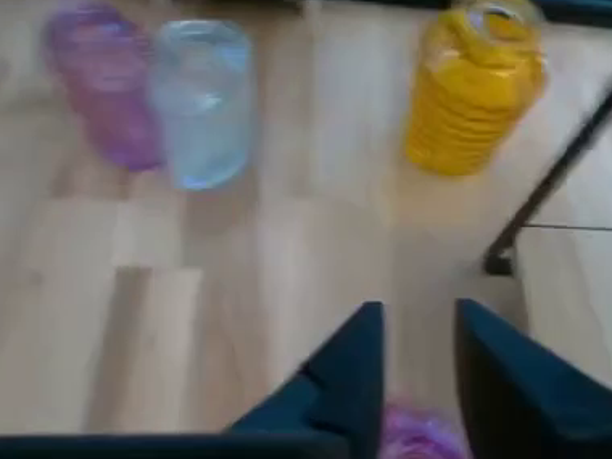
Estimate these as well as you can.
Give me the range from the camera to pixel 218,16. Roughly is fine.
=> ~38 cm.
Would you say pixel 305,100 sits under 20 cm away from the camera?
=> No.
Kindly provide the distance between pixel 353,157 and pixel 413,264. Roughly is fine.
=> ~8 cm.
